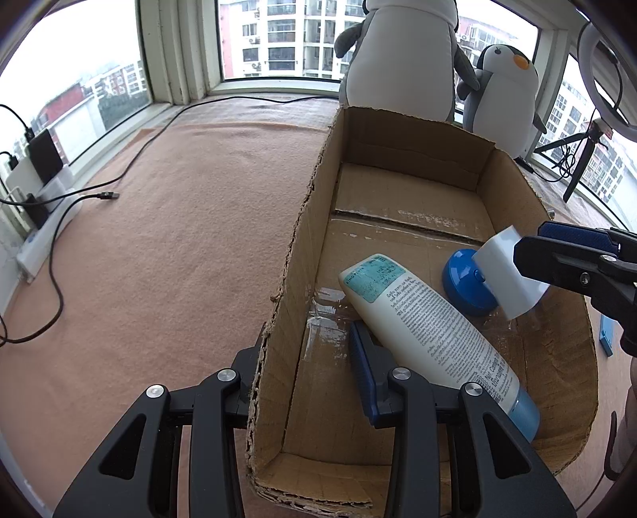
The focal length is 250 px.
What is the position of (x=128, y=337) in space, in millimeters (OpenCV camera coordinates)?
(-123, 48, 123)

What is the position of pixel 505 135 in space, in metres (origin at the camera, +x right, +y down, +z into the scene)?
(0.304, -0.205, 0.259)

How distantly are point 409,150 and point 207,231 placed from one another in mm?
195

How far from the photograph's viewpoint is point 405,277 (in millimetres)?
120

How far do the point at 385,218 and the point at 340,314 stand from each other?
0.287 feet

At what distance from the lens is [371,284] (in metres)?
0.117

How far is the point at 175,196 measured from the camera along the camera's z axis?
0.201m

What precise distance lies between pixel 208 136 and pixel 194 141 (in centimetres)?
2.1

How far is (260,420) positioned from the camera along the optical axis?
0.060 m

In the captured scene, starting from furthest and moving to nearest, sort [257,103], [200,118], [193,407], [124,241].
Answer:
[257,103], [200,118], [124,241], [193,407]

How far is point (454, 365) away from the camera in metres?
0.088

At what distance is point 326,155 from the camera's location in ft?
0.440

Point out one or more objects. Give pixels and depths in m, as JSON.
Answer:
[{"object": "round blue disc", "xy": [463, 282], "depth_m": 0.136}]

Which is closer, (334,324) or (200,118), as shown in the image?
(334,324)

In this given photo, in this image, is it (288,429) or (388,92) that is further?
(388,92)

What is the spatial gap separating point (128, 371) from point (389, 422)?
14.9 cm

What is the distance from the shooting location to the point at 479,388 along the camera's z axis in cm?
6.2

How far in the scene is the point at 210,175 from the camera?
0.220m
